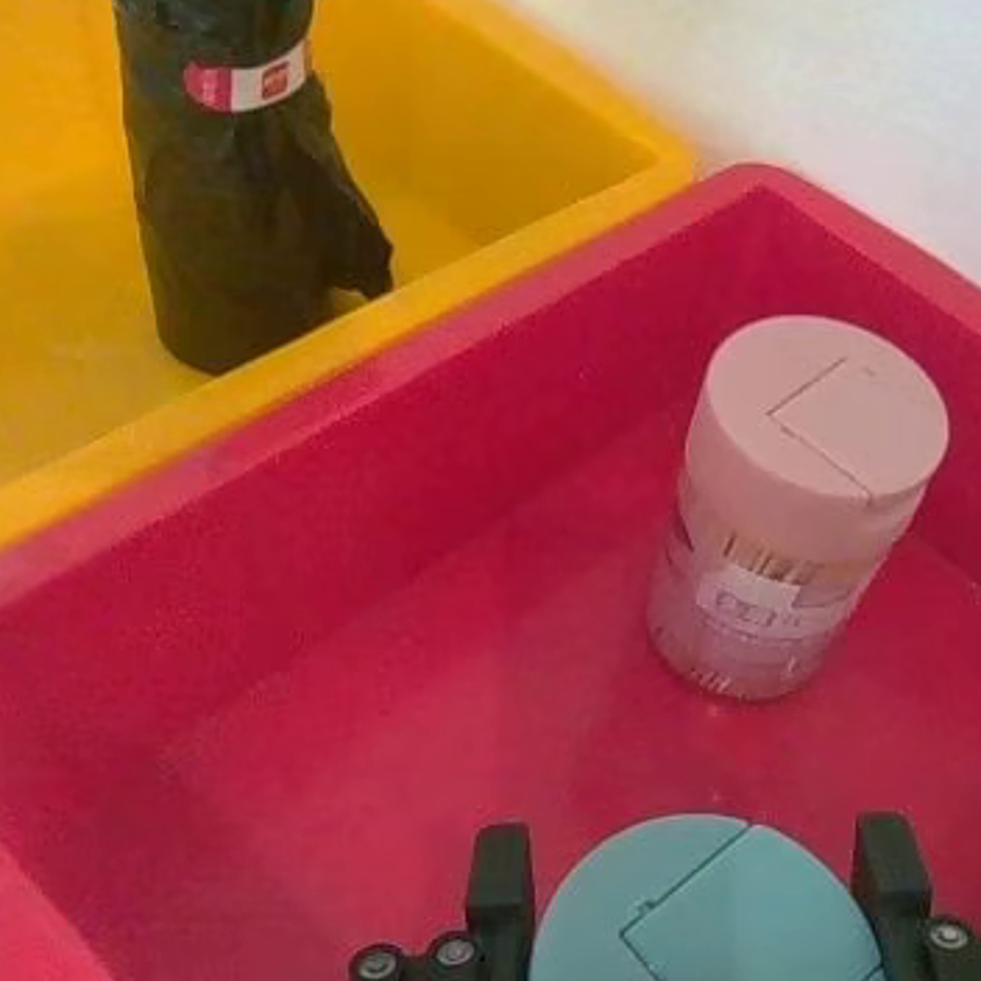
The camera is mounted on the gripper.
Q: Does the pink jar located at (792, 505) fit in 20 mm of space side to side? (Y/N)
A: N
Q: Longest side of the pink jar located at (792, 505) — how long?
A: 88 mm
Q: Calculate the distance from the teal jar located at (703, 971) to the red bin located at (176, 684).
A: 139 mm
